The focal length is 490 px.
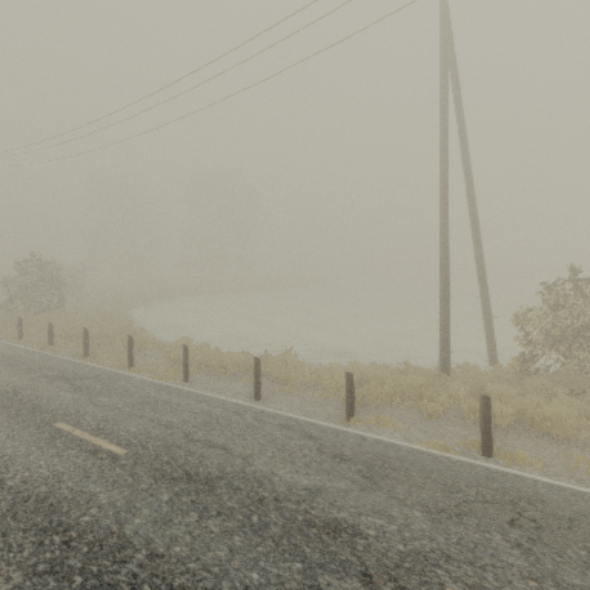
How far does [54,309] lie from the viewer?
27.5 m

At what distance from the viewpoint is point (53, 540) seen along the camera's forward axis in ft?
19.1

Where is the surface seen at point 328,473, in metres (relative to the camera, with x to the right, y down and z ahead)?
(0.43, 2.63, 7.81)

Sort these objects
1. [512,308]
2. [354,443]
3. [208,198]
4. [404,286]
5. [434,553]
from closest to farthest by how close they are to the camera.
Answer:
[434,553] → [354,443] → [512,308] → [404,286] → [208,198]

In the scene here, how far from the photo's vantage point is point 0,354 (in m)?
16.1

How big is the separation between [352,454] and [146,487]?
11.2ft

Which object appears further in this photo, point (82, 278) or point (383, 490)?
point (82, 278)

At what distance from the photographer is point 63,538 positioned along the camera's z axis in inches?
231

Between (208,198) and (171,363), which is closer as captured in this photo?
(171,363)

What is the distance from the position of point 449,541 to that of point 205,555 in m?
2.76

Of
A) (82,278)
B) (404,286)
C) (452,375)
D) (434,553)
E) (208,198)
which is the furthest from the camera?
(208,198)

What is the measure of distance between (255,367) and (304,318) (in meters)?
17.9

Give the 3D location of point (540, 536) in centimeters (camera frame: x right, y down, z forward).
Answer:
(274, 273, 643)

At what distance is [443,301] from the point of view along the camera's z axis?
14151mm

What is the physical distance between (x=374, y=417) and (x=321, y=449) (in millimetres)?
2279

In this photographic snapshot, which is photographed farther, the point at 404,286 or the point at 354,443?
the point at 404,286

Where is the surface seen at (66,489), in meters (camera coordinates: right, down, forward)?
(-3.28, 2.75, 6.96)

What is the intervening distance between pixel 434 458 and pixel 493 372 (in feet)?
19.6

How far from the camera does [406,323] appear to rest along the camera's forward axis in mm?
28358

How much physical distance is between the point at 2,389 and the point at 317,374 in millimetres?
8101
